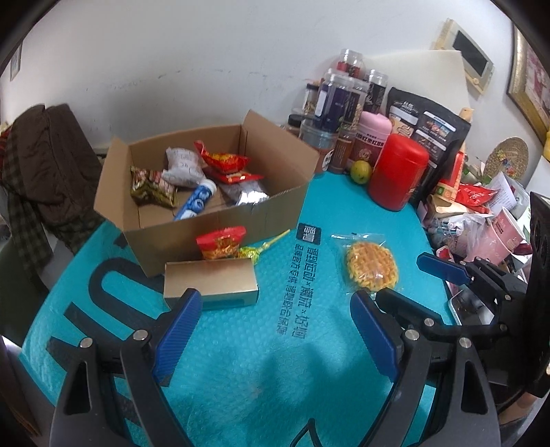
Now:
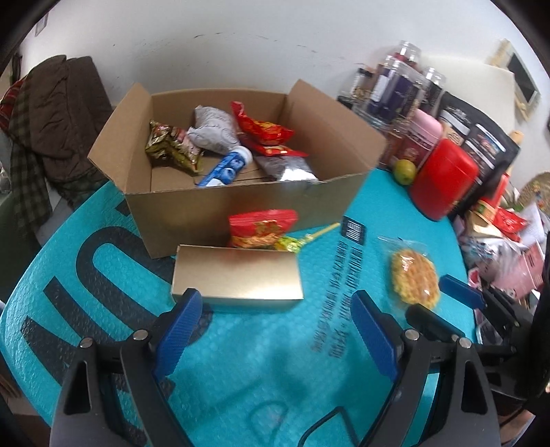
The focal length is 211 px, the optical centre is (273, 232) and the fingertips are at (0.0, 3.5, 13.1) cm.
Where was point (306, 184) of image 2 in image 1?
[251, 206]
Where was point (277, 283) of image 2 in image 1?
[239, 281]
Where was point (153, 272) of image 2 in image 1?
[150, 288]
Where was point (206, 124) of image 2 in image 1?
[176, 165]
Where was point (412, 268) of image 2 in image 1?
[364, 257]
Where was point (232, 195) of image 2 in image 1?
[200, 222]
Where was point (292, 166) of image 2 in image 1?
[246, 190]
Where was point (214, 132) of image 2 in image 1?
[183, 171]
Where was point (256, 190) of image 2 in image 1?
[216, 215]
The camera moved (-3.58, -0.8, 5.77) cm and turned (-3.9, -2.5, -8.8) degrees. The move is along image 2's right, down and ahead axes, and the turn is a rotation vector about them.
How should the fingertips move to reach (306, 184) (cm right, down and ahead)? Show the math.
Same point in image 1: (251, 206)
Lens distortion: small
Corrected for the turn = (251, 206) rotated by (3.9, 2.5, 8.8) degrees = (265, 189)
Parallax in x = 265 − 306 = -41 px
Pixels from centre = 265 − 273 = -8 px
Depth = (focal length × move right − pixels from centre × move ahead) ÷ parallax = (211 × (-3.58) − (-8) × 5.77) ÷ (-41) = (-755.38 − (-46.16)) ÷ (-41) = -709.22 ÷ (-41) = 17.3 cm
Right of the camera = (x − centre x) × depth ÷ focal length = (306 − 273) × 17.3 ÷ 211 = 2.7 cm
Down from the camera = (y − centre y) × depth ÷ focal length = (184 − 232) × 17.3 ÷ 211 = -3.9 cm
Offset = (right, down, depth) − fingertips = (2.7, -3.9, 17.3) − (0.0, 3.5, 13.1) = (2.7, -7.4, 4.2) cm
Between the fingers? no
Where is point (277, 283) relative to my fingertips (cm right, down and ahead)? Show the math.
Same point in image 1: (239, 281)
Lens distortion: too large to triangulate
Depth by eye ≈ 15.8 cm
Right of the camera = (x − centre x) × depth ÷ focal length = (277 − 273) × 15.8 ÷ 211 = 0.3 cm
Down from the camera = (y − centre y) × depth ÷ focal length = (283 − 232) × 15.8 ÷ 211 = 3.8 cm
Offset = (right, down, depth) − fingertips = (0.3, 3.8, 15.8) − (0.0, 3.5, 13.1) = (0.3, 0.3, 2.7) cm
Between the fingers? no
